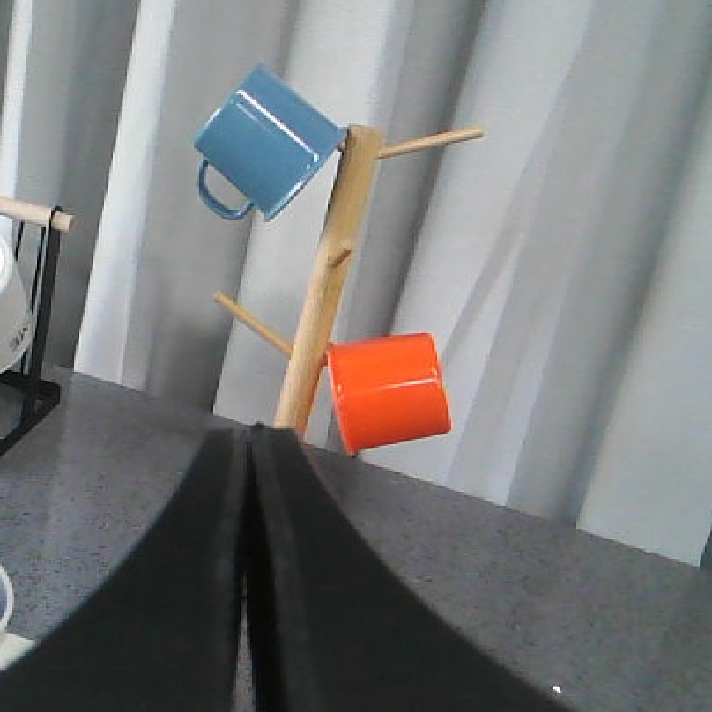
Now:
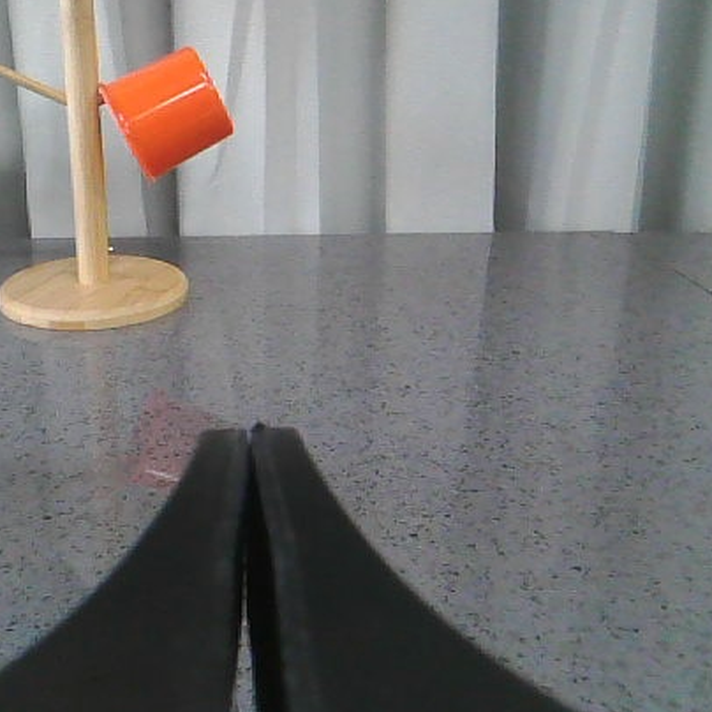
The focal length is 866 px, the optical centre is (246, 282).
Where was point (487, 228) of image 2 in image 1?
[692, 559]
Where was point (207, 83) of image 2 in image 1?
[435, 379]
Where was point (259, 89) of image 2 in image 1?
[484, 349]
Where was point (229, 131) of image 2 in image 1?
[443, 428]
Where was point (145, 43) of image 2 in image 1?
[379, 265]
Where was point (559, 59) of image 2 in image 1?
out of view
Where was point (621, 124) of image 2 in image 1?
out of view
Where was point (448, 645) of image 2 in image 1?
on the gripper
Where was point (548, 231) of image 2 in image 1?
out of view
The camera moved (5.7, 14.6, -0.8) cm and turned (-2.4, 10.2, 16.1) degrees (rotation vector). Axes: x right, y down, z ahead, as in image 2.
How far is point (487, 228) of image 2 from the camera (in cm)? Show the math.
Same point in image 1: (692, 559)
Lens distortion: small
Without the rotation = (692, 559) rotated by (2.4, -10.2, -16.1) degrees = (558, 398)
Shift in y = 398 − 228 = 170 px
Pixels from centre = 398 − 282 = 116 px
Depth = (focal length × move down − pixels from centre × move ahead) ÷ shift = (866 × 14.6 − 116 × (-0.8)) ÷ 170 = (12643.6 − (-92.8)) ÷ 170 = 12736.4 ÷ 170 = 74.9 cm
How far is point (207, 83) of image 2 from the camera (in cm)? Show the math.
Same point in image 1: (435, 379)
Lens distortion: small
Without the rotation = (435, 379) rotated by (2.4, -10.2, -16.1) degrees = (293, 307)
Shift in y = 307 − 83 = 224 px
Pixels from centre = 307 − 282 = 25 px
Depth = (focal length × move down − pixels from centre × move ahead) ÷ shift = (866 × 14.6 − 25 × (-0.8)) ÷ 224 = (12643.6 − (-20)) ÷ 224 = 12663.6 ÷ 224 = 56.5 cm
